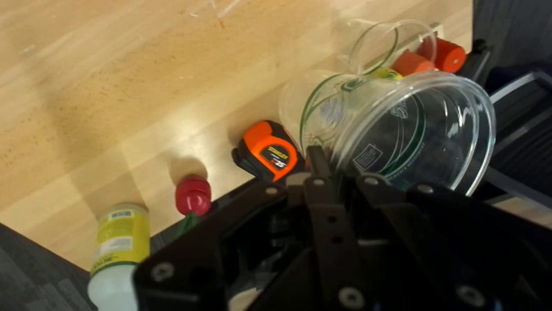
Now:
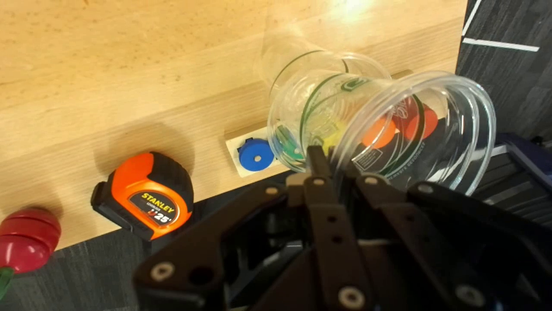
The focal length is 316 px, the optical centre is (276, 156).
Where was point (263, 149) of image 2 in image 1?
hidden
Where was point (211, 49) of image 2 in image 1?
[296, 39]
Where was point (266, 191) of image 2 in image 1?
on the gripper
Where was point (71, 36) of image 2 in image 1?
[212, 51]
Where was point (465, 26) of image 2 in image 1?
out of view
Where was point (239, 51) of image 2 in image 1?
[314, 36]
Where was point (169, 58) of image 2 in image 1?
[270, 52]
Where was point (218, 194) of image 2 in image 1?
hidden
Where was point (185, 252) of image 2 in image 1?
on the gripper
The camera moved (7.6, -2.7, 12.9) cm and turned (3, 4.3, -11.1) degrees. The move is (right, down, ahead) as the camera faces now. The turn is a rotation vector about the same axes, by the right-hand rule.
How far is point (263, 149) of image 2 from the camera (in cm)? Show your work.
Match in image 1: hidden, so can't triangulate
Depth: about 32.3 cm
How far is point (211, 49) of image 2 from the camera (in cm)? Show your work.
Match in image 1: (296, 39)
Lens distortion: small
Corrected for the turn = (296, 39) rotated by (-3, -4.3, 11.1) degrees = (292, 61)
Disparity in x = 292 - 211 = 81 px
Pixels from centre = 292 - 276 = 16 px
Depth = (focal length * move right - pixels from centre * move ahead) / disparity = (316 * 7.6 - 16 * 12.9) / 81 = (2401.6 - 206.4) / 81 = 2195.2 / 81 = 27.1 cm
